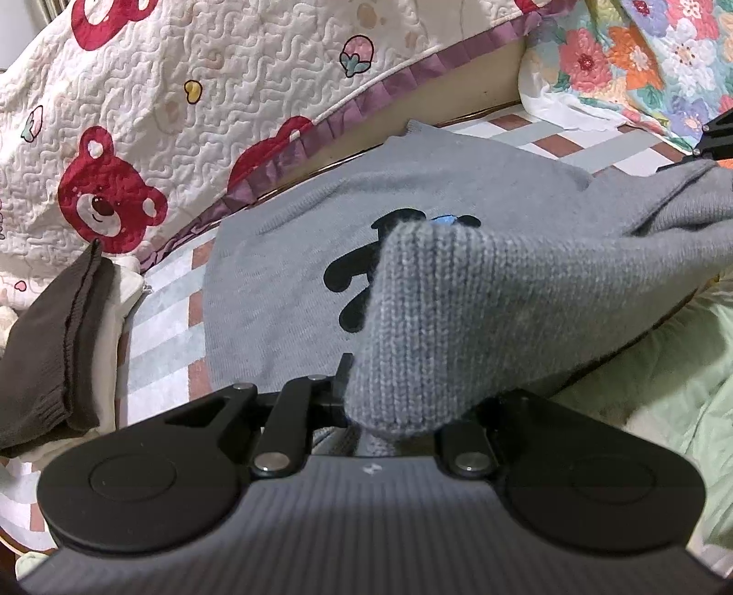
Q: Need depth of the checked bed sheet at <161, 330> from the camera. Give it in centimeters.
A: About 43.7 centimeters
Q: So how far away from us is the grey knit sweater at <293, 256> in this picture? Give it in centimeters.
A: About 43.8 centimeters
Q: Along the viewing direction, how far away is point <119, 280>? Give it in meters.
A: About 0.478 meters
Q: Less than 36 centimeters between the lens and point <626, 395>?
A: Yes
